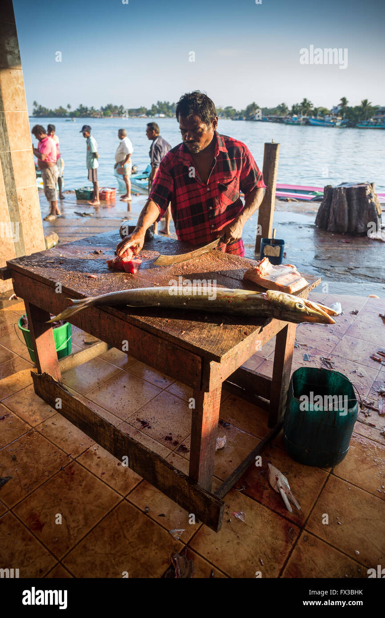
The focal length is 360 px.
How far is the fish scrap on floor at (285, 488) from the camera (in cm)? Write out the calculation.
Edges: (267, 464), (300, 511)
Actual size ≈ 39.8 cm
Size in pixels = √((300 - 267)² + (511 - 464)²) = 57 px
Depth = focal length · actual size / size in pixels = 360 · 39.8 / 57 = 251.4 cm
